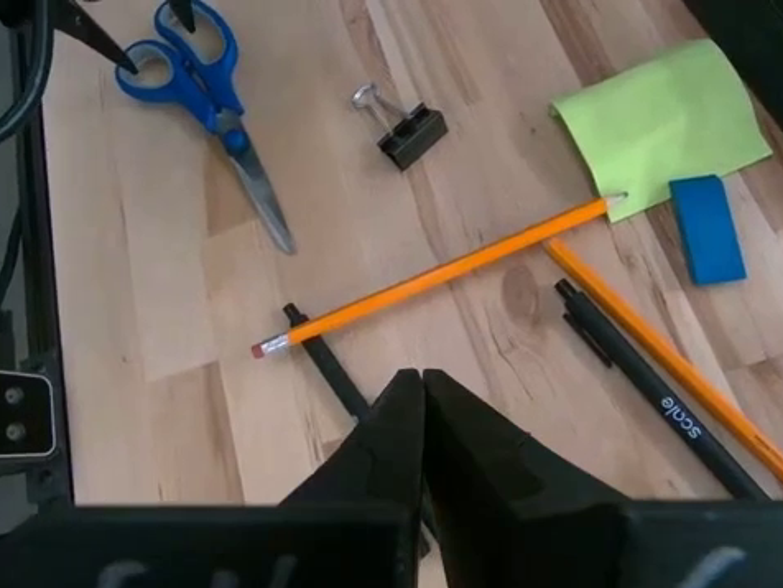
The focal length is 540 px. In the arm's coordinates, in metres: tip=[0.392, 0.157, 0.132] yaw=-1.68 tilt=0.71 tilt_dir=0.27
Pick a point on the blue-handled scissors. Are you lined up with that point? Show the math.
Blue-handled scissors: pixel (196, 88)
Spot straight below the gripper: (497, 428)
Gap right in the picture ≈ -0.162 m
Gap up in the picture ≈ 0.200 m
Picture right, in the arm's axes = (cos(yaw), sin(yaw)) = (cos(-1.68), sin(-1.68)) = (-0.109, -0.994)
Picture up, in the arm's axes = (-sin(yaw), cos(yaw)) = (0.994, -0.109)
Move = gap right · picture right + gap up · picture up = -0.162 · (-0.109, -0.994) + 0.200 · (0.994, -0.109) = (0.216, 0.139) m
Target = tip + move = (0.392, 0.157) + (0.216, 0.139) = (0.608, 0.296) m
Distance to move = √(0.216² + 0.139²) = 0.257 m
Lined up (within 0.02 m)? 0.257 ≥ 0.02, so no
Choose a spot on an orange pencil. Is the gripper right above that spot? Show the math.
Orange pencil: pixel (591, 211)
Spot straight below the gripper: (497, 428)
Gap right in the picture ≈ 0.048 m
Gap up in the picture ≈ 0.094 m
Picture right, in the arm's axes = (cos(yaw), sin(yaw)) = (cos(-1.68), sin(-1.68)) = (-0.109, -0.994)
Picture up, in the arm's axes = (-sin(yaw), cos(yaw)) = (0.994, -0.109)
Move = gap right · picture right + gap up · picture up = 0.048 · (-0.109, -0.994) + 0.094 · (0.994, -0.109) = (0.088, -0.058) m
Target = tip + move = (0.392, 0.157) + (0.088, -0.058) = (0.480, 0.099) m
Distance to move = √(0.088² + (-0.058)²) = 0.105 m
Lined up (within 0.02 m)? 0.105 ≥ 0.02, so no
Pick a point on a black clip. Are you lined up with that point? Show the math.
Black clip: pixel (408, 139)
Spot straight below the gripper: (497, 428)
Gap right in the picture ≈ -0.034 m
Gap up in the picture ≈ 0.142 m
Picture right, in the arm's axes = (cos(yaw), sin(yaw)) = (cos(-1.68), sin(-1.68)) = (-0.109, -0.994)
Picture up, in the arm's axes = (-sin(yaw), cos(yaw)) = (0.994, -0.109)
Move = gap right · picture right + gap up · picture up = -0.034 · (-0.109, -0.994) + 0.142 · (0.994, -0.109) = (0.145, 0.018) m
Target = tip + move = (0.392, 0.157) + (0.145, 0.018) = (0.537, 0.175) m
Distance to move = √(0.145² + 0.018²) = 0.146 m
Lined up (within 0.02 m)? 0.146 ≥ 0.02, so no
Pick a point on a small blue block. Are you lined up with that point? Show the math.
Small blue block: pixel (708, 239)
Spot straight below the gripper: (497, 428)
Gap right in the picture ≈ 0.094 m
Gap up in the picture ≈ 0.077 m
Picture right, in the arm's axes = (cos(yaw), sin(yaw)) = (cos(-1.68), sin(-1.68)) = (-0.109, -0.994)
Picture up, in the arm's axes = (-sin(yaw), cos(yaw)) = (0.994, -0.109)
Move = gap right · picture right + gap up · picture up = 0.094 · (-0.109, -0.994) + 0.077 · (0.994, -0.109) = (0.066, -0.102) m
Target = tip + move = (0.392, 0.157) + (0.066, -0.102) = (0.458, 0.055) m
Distance to move = √(0.066² + (-0.102)²) = 0.121 m
Lined up (within 0.02 m)? 0.121 ≥ 0.02, so no
